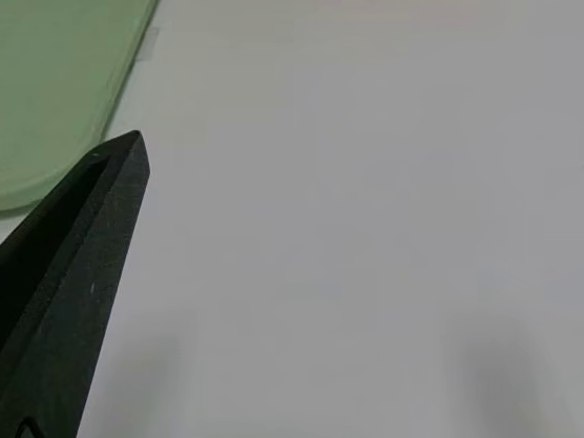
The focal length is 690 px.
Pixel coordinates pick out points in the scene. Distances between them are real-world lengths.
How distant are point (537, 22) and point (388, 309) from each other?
19.9cm

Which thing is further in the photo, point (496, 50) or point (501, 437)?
point (496, 50)

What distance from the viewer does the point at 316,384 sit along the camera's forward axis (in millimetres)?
200

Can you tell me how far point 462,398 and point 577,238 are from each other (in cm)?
7.6

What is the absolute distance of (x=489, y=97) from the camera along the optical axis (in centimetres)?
29.0

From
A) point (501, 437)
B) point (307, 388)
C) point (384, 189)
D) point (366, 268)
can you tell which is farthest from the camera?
point (384, 189)

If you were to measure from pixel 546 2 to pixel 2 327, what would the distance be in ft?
1.10

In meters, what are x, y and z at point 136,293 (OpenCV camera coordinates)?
(-0.050, 0.024, 0.231)

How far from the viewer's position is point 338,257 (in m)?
0.23

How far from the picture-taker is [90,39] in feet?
1.15

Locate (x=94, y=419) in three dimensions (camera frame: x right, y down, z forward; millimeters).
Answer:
(-55, 56, 200)

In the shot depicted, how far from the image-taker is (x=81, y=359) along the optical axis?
100mm

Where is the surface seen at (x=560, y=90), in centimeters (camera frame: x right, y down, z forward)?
(11.8, -5.6, 29.0)

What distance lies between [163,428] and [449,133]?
157 mm

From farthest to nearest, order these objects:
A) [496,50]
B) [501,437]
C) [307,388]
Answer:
[496,50] > [307,388] > [501,437]

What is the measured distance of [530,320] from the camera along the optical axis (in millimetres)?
205

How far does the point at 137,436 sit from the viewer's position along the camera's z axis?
0.20m

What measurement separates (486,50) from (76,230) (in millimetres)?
263

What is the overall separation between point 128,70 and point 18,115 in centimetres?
5.4

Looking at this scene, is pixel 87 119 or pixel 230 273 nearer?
pixel 230 273

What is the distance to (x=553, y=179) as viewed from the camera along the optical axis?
0.819 feet

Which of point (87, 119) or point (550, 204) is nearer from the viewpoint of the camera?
point (550, 204)

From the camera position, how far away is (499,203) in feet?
0.80
